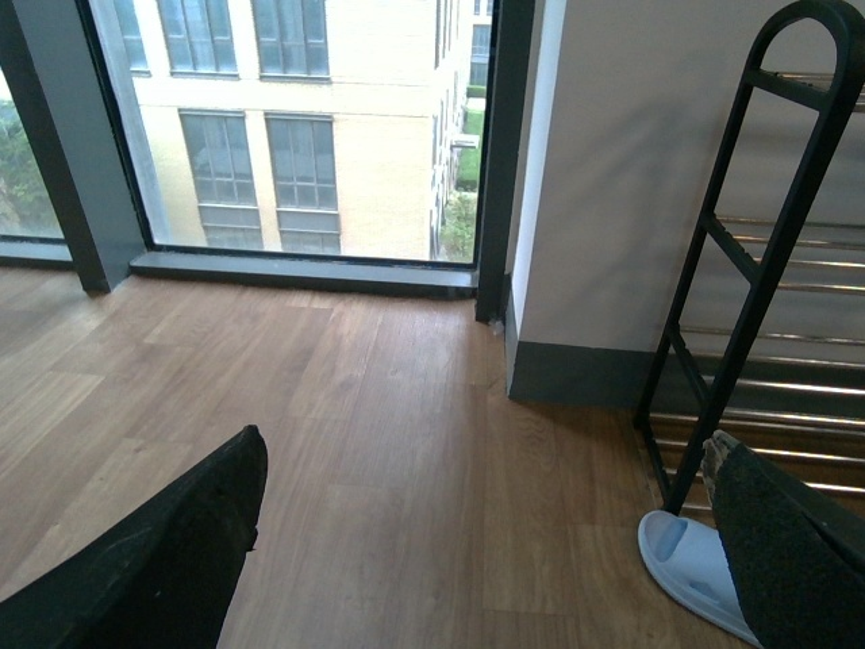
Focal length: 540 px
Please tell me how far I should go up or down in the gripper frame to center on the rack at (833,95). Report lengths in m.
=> up 0.024
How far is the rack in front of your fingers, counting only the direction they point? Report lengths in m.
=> 0.343
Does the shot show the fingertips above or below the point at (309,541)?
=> above
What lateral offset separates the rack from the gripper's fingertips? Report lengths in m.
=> right 0.282
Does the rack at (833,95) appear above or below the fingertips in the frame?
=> above
